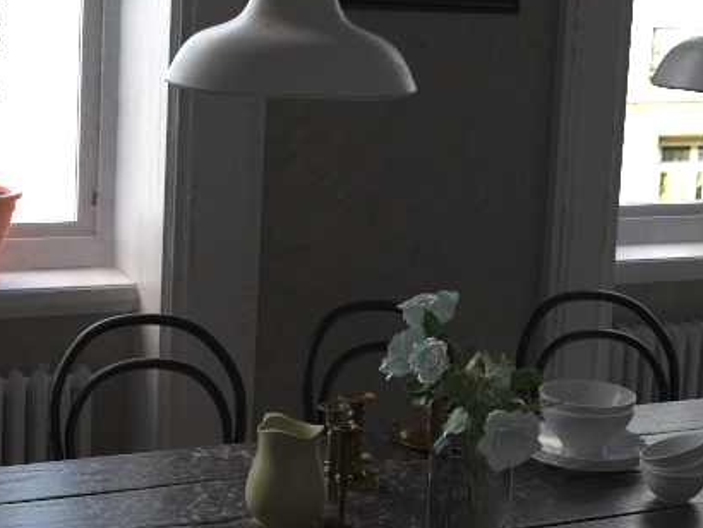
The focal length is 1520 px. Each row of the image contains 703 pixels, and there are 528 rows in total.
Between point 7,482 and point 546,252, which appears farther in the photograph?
point 546,252

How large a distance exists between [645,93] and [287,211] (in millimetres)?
5522

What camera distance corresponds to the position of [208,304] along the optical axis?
10.8ft

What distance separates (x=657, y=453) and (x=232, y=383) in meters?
0.87

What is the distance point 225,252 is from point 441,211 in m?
0.55

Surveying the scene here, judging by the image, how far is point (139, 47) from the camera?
3.33 m

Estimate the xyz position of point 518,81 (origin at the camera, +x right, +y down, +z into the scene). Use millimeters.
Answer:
(390, -427, 3529)

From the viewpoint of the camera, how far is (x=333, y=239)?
11.2ft

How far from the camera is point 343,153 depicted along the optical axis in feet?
11.1

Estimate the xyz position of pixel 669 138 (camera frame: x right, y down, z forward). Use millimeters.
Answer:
(1810, -719, 8635)

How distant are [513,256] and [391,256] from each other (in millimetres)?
324

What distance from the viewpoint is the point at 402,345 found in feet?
7.85

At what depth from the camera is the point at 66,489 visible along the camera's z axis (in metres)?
2.62

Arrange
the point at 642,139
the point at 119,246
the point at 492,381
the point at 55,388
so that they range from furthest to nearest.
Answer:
1. the point at 642,139
2. the point at 119,246
3. the point at 55,388
4. the point at 492,381

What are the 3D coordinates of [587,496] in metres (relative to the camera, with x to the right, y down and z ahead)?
(0.42, 0.41, 2.72)

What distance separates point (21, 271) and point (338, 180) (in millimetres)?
756

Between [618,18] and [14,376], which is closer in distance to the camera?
[14,376]

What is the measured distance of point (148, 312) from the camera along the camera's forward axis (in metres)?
3.34

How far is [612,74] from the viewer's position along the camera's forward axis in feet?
11.8

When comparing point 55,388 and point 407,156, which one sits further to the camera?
point 407,156

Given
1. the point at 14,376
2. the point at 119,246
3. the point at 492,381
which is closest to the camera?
the point at 492,381

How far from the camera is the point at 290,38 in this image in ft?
7.00

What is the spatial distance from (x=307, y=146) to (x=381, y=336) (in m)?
0.49
